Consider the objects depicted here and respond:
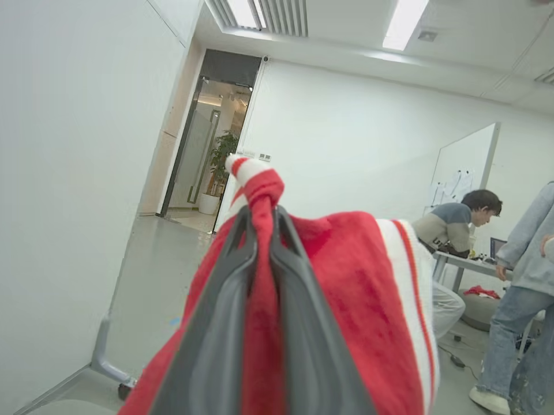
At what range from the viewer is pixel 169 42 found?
85.8 cm

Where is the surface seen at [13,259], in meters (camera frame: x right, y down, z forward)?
(-0.583, 0.117, 0.565)

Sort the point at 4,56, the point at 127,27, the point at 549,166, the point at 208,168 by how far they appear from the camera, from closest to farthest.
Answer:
1. the point at 4,56
2. the point at 127,27
3. the point at 549,166
4. the point at 208,168

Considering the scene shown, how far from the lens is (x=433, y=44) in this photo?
2.680 metres

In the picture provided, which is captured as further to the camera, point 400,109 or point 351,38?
point 400,109

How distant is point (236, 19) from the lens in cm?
293.5

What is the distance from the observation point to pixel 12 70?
453mm

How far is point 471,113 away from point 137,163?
11.486 ft

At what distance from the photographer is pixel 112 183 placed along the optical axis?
805 millimetres

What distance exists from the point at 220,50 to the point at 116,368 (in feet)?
11.734

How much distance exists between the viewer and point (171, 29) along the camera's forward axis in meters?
0.849

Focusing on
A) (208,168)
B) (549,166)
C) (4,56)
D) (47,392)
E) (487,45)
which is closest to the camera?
(4,56)

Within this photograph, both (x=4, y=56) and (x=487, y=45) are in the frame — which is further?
(x=487, y=45)

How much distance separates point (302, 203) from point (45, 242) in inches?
111.89

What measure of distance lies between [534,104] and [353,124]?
1.841 meters

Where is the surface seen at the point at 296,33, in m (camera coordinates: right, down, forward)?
(0.209, -1.867, 2.963)

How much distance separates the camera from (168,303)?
1773 millimetres

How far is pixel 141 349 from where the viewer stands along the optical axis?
128.2 cm

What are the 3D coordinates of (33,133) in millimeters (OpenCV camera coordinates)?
(-506, -155, 531)

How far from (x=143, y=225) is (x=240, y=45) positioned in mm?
2469

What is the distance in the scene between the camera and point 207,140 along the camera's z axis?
4.138m

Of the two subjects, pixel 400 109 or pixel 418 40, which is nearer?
pixel 418 40

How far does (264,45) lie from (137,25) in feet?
9.340
